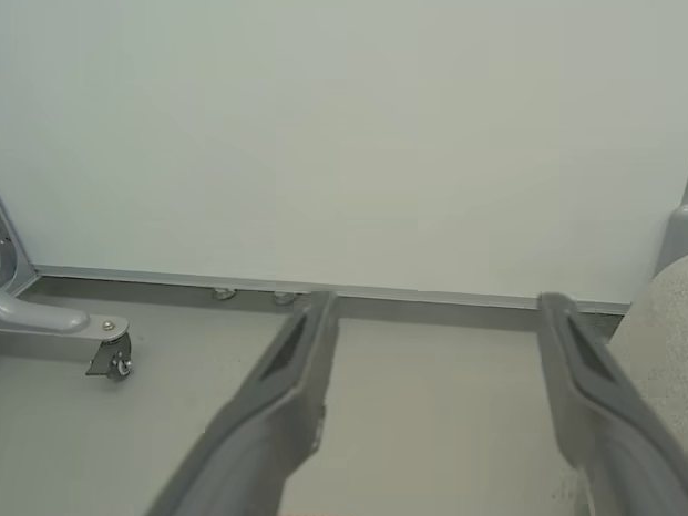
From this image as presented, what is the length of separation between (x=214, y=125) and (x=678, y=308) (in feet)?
1.946

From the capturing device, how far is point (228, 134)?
2.455 feet

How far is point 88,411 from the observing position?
745 millimetres

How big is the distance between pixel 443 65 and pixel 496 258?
0.258 metres

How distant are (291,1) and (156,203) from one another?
347 millimetres

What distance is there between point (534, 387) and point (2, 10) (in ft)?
2.657

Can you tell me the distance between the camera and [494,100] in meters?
0.639

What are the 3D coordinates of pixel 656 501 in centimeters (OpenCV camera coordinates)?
(4.0, 3.1, 6.3)

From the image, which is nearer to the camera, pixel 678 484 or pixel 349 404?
pixel 678 484

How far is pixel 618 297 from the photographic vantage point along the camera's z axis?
0.707 meters

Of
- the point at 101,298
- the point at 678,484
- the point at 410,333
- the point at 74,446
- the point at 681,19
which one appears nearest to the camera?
the point at 678,484

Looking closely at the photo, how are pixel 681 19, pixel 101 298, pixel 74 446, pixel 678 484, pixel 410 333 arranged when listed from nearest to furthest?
1. pixel 678 484
2. pixel 681 19
3. pixel 74 446
4. pixel 410 333
5. pixel 101 298

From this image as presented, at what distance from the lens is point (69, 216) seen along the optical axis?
88.1cm

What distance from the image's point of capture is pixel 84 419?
734mm

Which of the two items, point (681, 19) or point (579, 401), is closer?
point (579, 401)

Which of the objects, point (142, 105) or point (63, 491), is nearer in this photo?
point (63, 491)

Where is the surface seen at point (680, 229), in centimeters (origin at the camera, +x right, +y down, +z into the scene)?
(41.2, -3.7, 62.6)

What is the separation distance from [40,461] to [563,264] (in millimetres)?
697

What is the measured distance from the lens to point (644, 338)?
0.370 meters

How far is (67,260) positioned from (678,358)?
0.891m

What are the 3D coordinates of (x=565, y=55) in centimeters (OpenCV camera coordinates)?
(24.4, -22.3, 59.6)

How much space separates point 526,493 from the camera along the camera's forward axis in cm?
54.6

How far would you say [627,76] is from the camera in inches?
23.11
